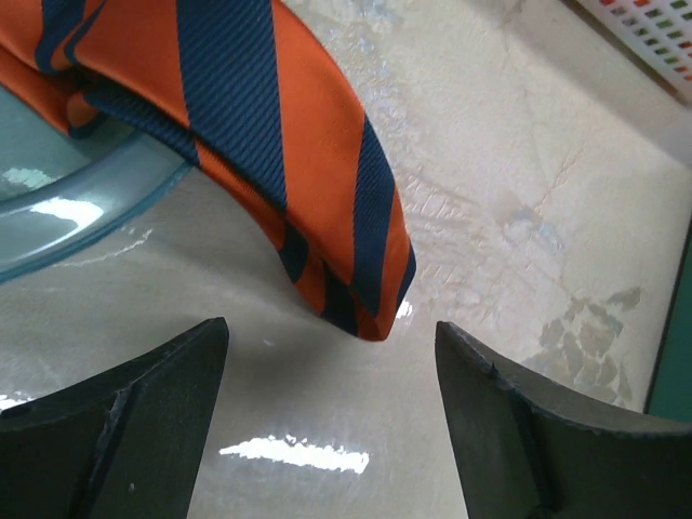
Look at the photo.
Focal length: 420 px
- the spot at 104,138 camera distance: 151 mm
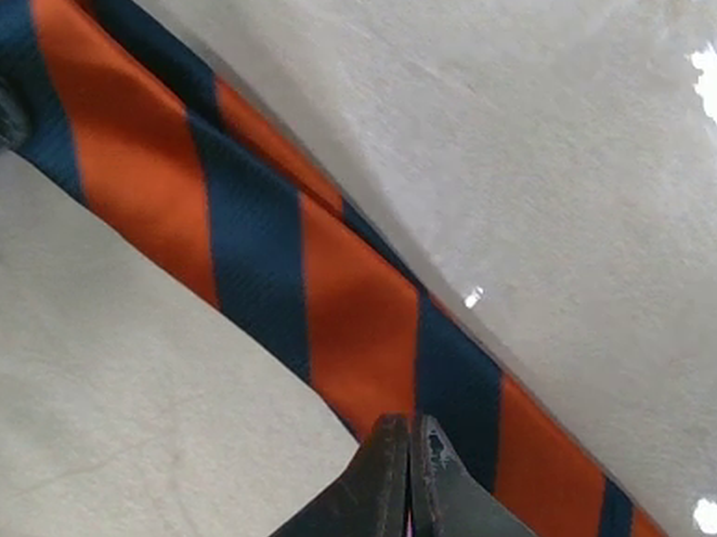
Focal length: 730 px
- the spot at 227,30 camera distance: 169 mm
